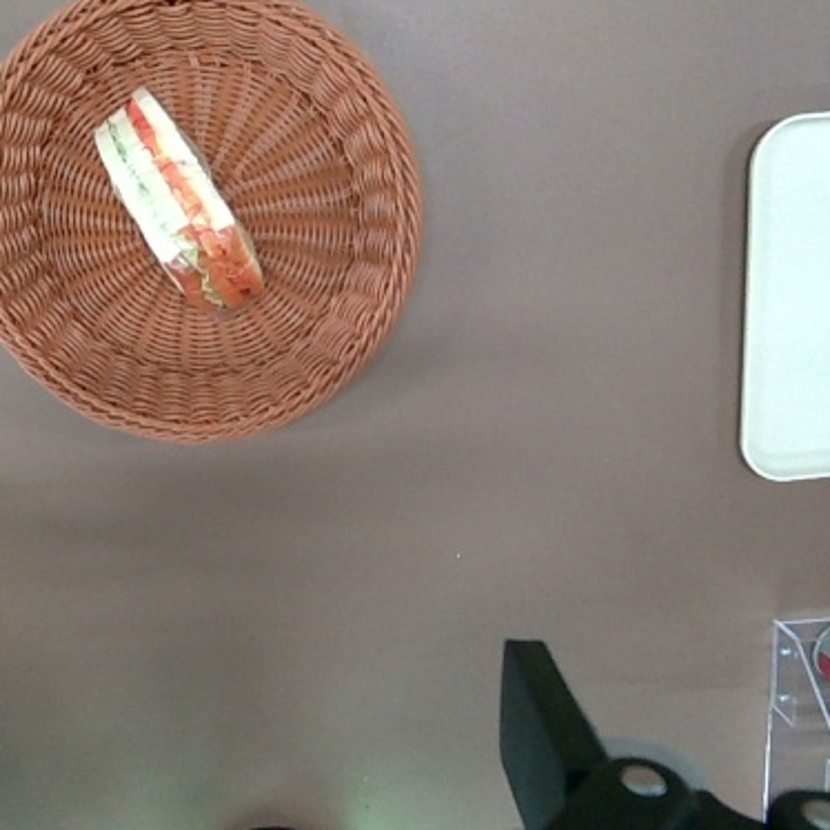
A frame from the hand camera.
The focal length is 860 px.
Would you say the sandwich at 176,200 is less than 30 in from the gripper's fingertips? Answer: yes
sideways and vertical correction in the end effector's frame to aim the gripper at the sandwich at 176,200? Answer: 2.6 in to the left and 3.8 in up
